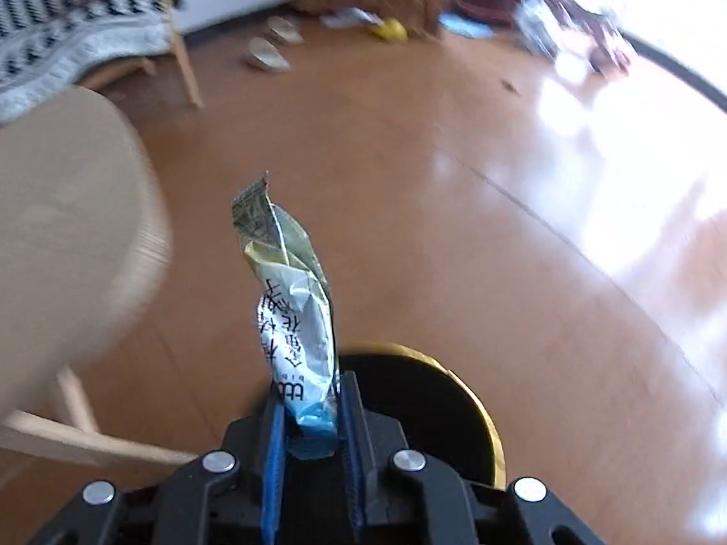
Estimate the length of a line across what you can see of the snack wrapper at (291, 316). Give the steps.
Actual size ~ 2.2 cm
Opposite edges: (256, 325), (331, 308)
Apparent size = sqrt((331 - 256)**2 + (325 - 308)**2) = 77 px
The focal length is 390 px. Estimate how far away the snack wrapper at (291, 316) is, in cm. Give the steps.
Depth = focal length * actual size / apparent size = 390 * 2.2 / 77 = 11.1 cm
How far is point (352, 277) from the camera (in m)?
0.72
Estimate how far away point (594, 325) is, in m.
0.60
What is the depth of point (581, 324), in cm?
61.1
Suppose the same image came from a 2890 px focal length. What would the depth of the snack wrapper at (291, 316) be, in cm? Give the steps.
Depth = focal length * actual size / apparent size = 2890 * 2.2 / 77 = 82.6 cm
